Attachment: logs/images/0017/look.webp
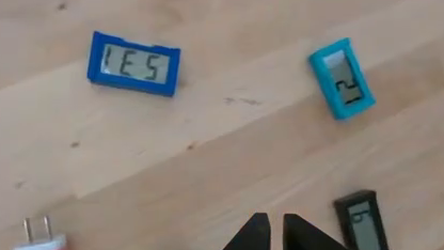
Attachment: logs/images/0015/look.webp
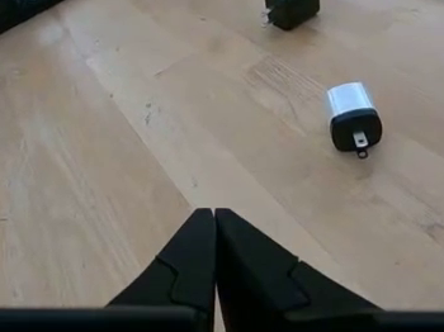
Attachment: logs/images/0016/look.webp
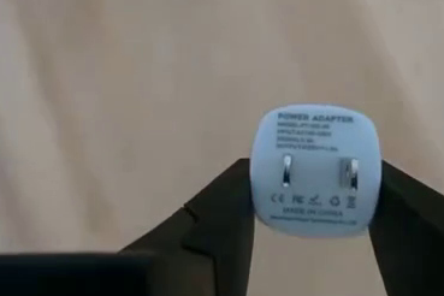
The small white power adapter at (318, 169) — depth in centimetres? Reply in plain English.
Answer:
The photo places the small white power adapter at (318, 169) at a depth of 8.7cm.
